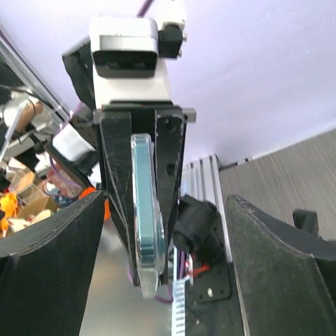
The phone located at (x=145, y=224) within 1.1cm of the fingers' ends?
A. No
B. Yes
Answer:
A
